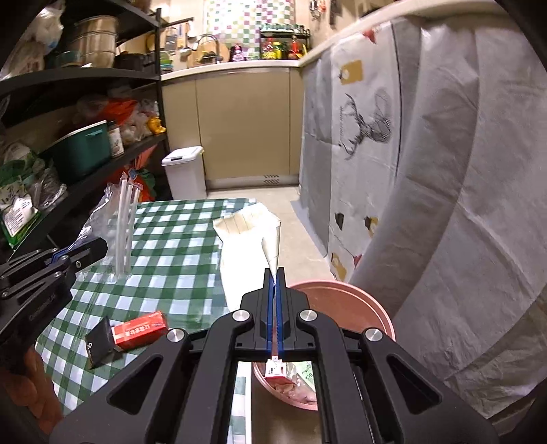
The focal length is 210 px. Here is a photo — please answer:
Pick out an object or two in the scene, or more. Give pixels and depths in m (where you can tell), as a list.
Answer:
- red box (140, 329): 0.233 m
- black packet (99, 343)
- pink bin (355, 301): 0.369 m
- cream crumpled paper (253, 232): 0.162 m

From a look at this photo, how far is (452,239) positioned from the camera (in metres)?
0.221

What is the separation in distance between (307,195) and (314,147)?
27.0 centimetres

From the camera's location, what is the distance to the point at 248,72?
3.124ft

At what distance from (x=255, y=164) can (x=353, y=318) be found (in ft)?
3.642

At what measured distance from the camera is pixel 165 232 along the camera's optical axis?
47.9cm

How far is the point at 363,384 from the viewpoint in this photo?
0.053 metres

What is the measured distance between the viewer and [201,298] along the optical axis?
0.319 meters

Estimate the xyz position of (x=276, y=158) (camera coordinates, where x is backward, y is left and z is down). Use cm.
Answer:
(-127.8, -1.6, -40.9)

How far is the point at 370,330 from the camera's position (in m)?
0.066

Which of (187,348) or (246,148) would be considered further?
(246,148)

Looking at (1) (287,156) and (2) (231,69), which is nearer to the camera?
(2) (231,69)

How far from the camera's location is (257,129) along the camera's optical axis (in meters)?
1.156

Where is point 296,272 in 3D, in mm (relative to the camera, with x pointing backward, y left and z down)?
(-786, -88, 184)

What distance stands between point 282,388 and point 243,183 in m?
1.206

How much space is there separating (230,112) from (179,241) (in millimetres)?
933

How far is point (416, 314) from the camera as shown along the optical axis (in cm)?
28.2

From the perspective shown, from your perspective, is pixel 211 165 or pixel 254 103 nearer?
pixel 254 103
